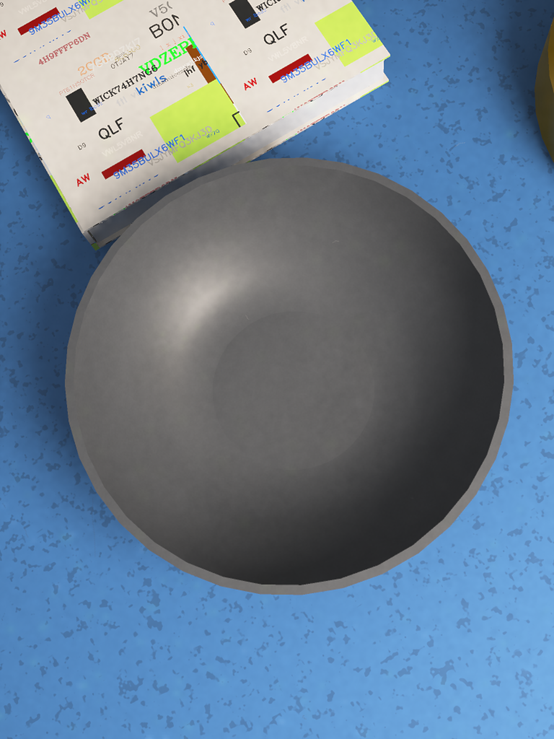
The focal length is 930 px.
What's the z-distance of the bowl at x=289, y=376 from the camera? Use centimeters.
Answer:
34.5
How far does the camera sit from the spot at pixel x=322, y=514? Use centimeters.
Answer:
32.7
Can you tell how far the spot at pixel x=415, y=318 is from the camera? Use centimeters.
Answer:
33.8
Tell me how far into the scene the spot at pixel x=212, y=346 sits, measured from the camera. Use centimeters.
Answer:
35.1
Tell me the distance from the camera to the spot at pixel x=207, y=422. Use centimeters.
Answer:
34.4
What's the distance to the spot at pixel x=326, y=169 from the camera position? Use centimeters.
Answer:
32.2
What's the z-distance of the spot at pixel x=130, y=418 from the camera? Use centimeters.
Answer:
33.1
Camera distance of the spot at pixel x=116, y=339? Use centimeters.
Answer:
33.2
